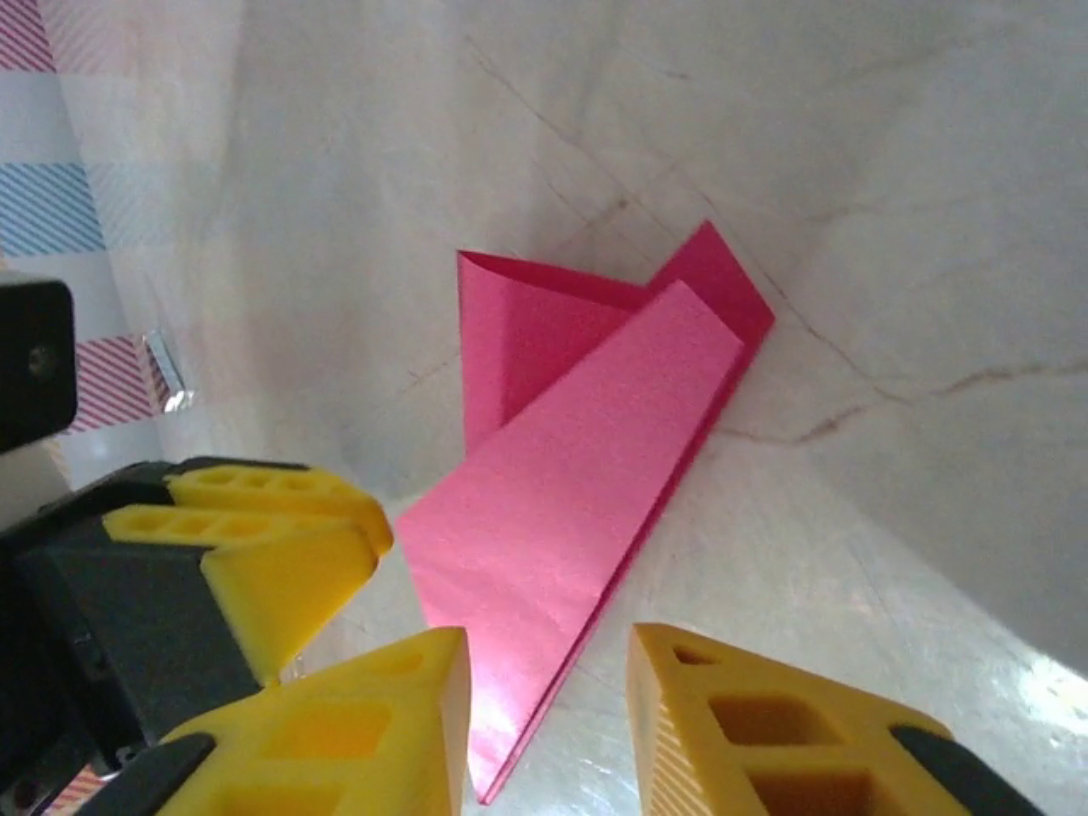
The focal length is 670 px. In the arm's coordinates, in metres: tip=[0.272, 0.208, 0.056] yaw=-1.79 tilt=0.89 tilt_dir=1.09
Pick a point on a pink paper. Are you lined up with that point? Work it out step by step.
Pink paper: pixel (515, 544)
Where the gripper would land if lowered vertically: (741, 558)
Gap right in the image ≈ -0.050 m
Gap up in the image ≈ -0.011 m (measured parallel to the ground, though from here the point appears above the landing spot)
Image right, in the arm's axes = (cos(yaw), sin(yaw)) = (cos(-1.79), sin(-1.79)) = (-0.217, -0.976)
Image up, in the arm's axes = (-sin(yaw), cos(yaw)) = (0.976, -0.217)
Move = gap right × image right + gap up × image up = -0.050 × (-0.217, -0.976) + (-0.011) × (0.976, -0.217) = (0.000, 0.051) m
Target = tip + move = (0.272, 0.208) + (0.000, 0.051) = (0.272, 0.259) m
Distance to move = √(0.000² + 0.051²) = 0.051 m
Lined up (within 0.02 m)? 0.051 ≥ 0.02, so no
